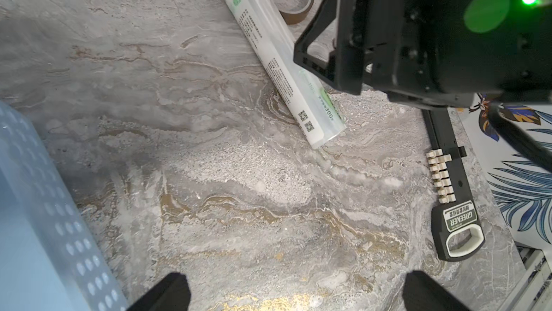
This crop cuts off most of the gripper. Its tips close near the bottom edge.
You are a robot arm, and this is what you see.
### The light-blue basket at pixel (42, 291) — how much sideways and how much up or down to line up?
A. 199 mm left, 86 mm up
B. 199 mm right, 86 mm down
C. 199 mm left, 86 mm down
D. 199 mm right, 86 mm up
C.

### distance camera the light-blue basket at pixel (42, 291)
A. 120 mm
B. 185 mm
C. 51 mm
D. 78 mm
B.

